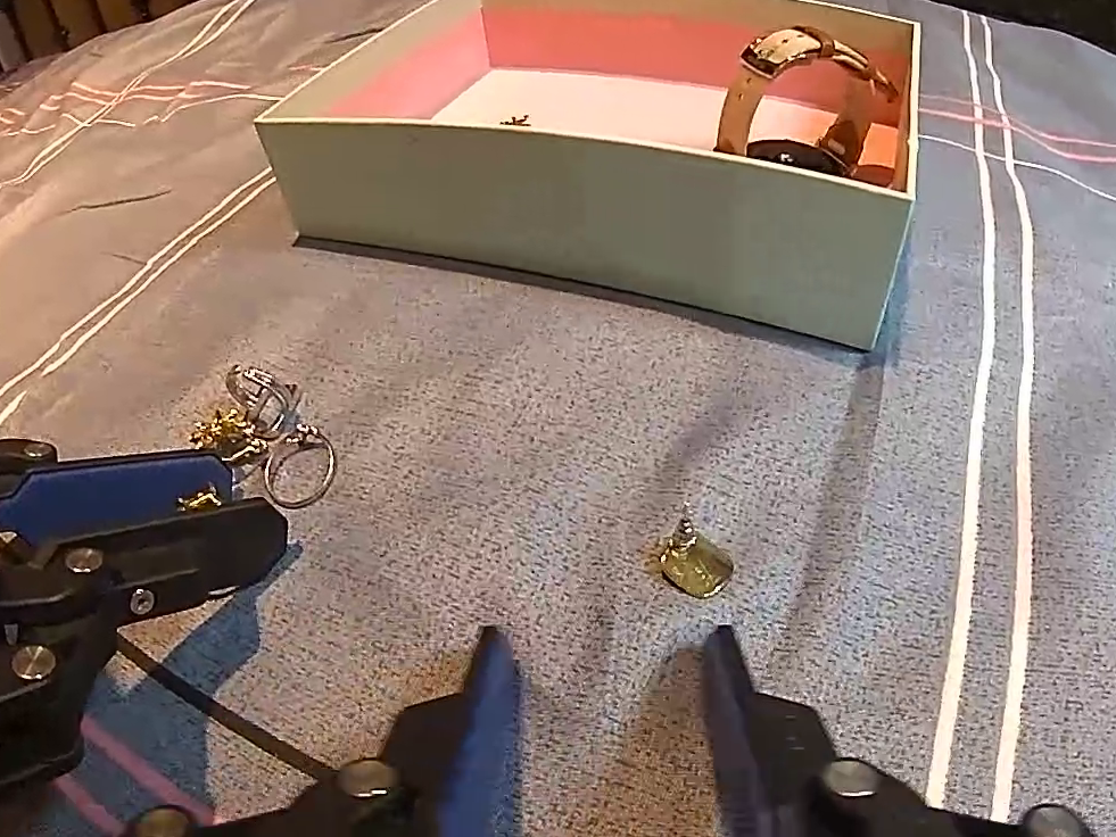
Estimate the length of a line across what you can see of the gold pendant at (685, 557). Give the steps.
Physical span ≈ 1.5 cm
Endpoints: (666, 539), (720, 589)
Span in pixels = √((720 − 666)² + (589 − 539)²) = 74 px
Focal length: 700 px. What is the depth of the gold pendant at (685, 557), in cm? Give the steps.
Depth = focal length × physical span / span in pixels = 700 × 1.5 / 74 = 14.2 cm
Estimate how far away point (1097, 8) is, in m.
1.564
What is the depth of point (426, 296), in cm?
19.6
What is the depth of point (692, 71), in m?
0.268
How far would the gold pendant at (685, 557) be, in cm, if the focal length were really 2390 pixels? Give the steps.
Depth = focal length × physical span / span in pixels = 2390 × 1.5 / 74 = 48.4 cm
